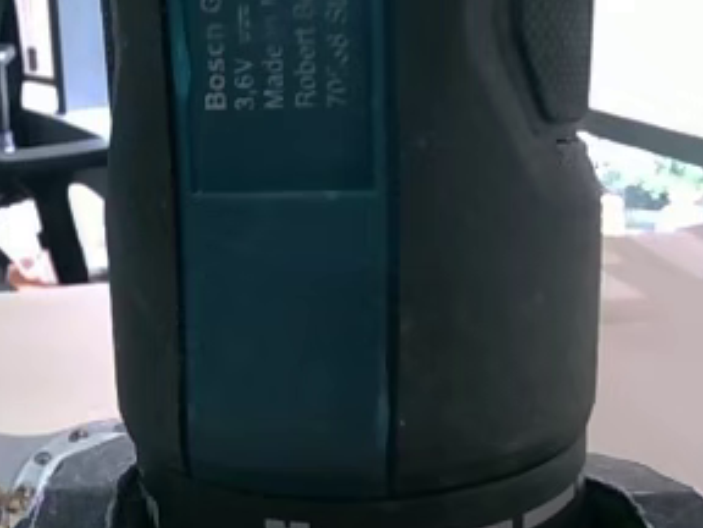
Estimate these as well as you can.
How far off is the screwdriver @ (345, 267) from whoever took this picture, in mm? 66
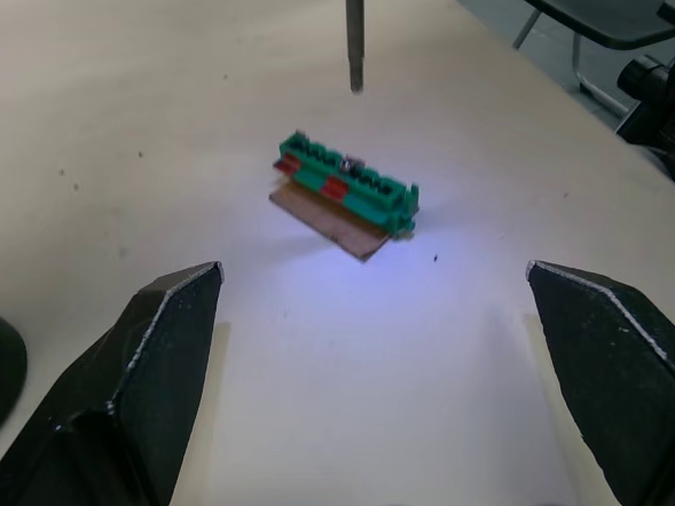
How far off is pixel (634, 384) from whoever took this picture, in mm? 66
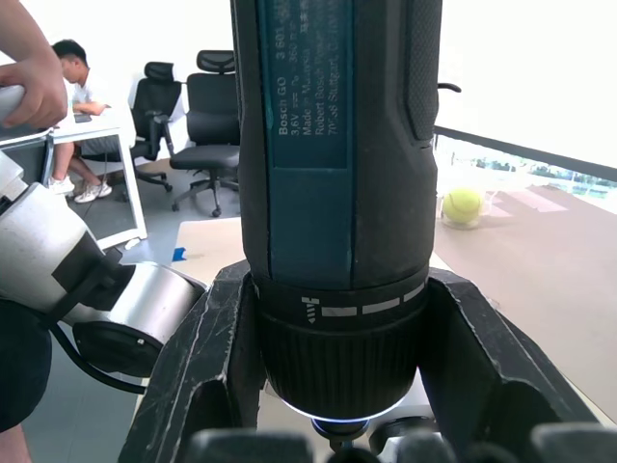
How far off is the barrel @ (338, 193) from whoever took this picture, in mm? 63
